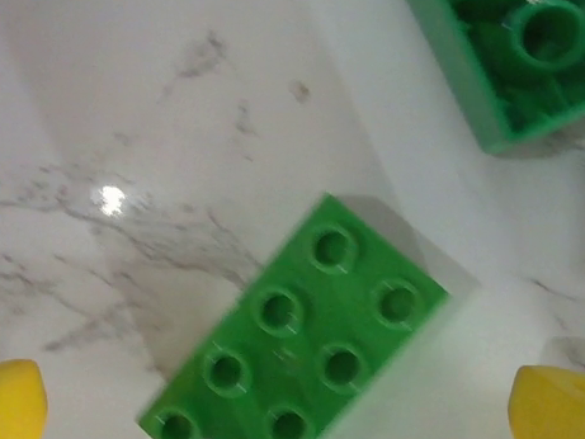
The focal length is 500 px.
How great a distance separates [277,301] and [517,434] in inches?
2.01

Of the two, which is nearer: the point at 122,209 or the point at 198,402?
the point at 198,402

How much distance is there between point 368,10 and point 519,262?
0.222 feet

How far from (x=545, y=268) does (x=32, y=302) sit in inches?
4.95

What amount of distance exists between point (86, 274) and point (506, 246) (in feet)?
0.335

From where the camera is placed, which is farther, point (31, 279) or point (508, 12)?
point (31, 279)

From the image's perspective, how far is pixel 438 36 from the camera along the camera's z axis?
0.103 m

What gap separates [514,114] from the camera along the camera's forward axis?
95mm

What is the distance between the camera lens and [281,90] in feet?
0.392

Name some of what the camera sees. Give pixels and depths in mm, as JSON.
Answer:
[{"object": "marble table", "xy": [123, 81], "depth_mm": 124}]

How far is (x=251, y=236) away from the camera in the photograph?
12.1 cm

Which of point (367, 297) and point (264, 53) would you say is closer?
point (367, 297)

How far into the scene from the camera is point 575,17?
0.295 ft

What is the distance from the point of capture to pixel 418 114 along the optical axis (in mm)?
116

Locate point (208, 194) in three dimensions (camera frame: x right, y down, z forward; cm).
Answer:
(-2.1, -0.6, 12.2)

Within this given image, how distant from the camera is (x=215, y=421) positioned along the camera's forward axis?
103mm

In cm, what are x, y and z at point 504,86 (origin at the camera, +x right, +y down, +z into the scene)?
(4.1, -2.6, 9.8)

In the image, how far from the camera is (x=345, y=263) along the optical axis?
0.320 feet
